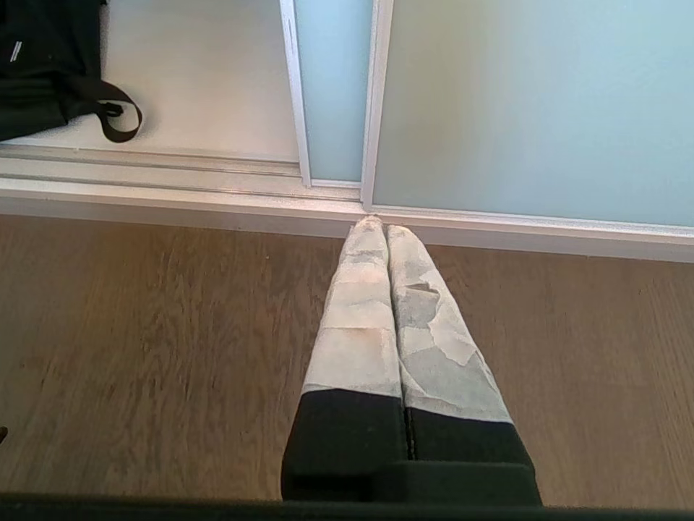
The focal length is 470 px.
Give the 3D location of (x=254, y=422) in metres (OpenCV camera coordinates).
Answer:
(-0.137, 0.239, 0.680)

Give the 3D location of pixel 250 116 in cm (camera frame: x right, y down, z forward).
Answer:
(-17.4, -26.0, 83.5)

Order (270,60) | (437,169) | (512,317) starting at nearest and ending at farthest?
(437,169) → (512,317) → (270,60)

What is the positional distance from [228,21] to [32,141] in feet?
1.437

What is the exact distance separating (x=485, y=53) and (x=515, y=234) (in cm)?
36.9

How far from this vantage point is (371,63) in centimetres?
49.5

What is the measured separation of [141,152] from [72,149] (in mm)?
123

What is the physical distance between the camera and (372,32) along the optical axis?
46.8 centimetres

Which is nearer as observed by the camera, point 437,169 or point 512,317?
point 437,169

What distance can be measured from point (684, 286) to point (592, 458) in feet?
1.175

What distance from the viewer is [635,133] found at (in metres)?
0.572

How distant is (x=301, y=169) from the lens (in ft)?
2.402

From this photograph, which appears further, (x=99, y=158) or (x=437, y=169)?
(x=99, y=158)

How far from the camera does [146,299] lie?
75.9cm

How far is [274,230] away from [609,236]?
21.98 inches

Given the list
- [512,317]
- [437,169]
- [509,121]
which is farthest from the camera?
[512,317]

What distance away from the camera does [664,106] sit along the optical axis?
21.00 inches

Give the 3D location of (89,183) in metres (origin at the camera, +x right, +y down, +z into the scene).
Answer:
(-0.433, -0.129, 0.770)

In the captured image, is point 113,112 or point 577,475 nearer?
point 577,475

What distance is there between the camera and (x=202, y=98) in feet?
2.783

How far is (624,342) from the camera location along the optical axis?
0.759 meters

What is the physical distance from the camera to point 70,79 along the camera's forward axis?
783mm

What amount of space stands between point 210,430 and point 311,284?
273 millimetres
